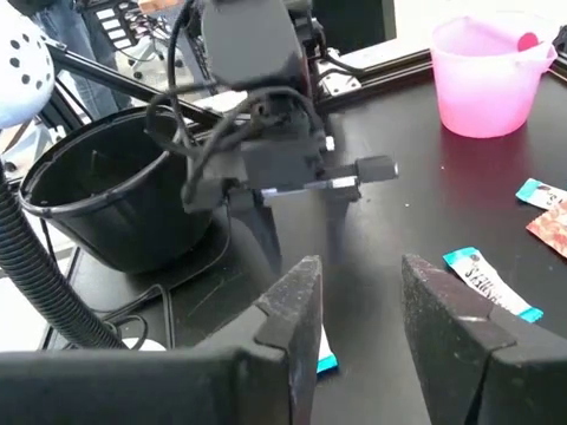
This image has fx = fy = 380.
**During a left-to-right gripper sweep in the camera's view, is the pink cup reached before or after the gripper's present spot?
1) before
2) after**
2) after

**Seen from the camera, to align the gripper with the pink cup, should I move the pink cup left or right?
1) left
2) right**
1) left

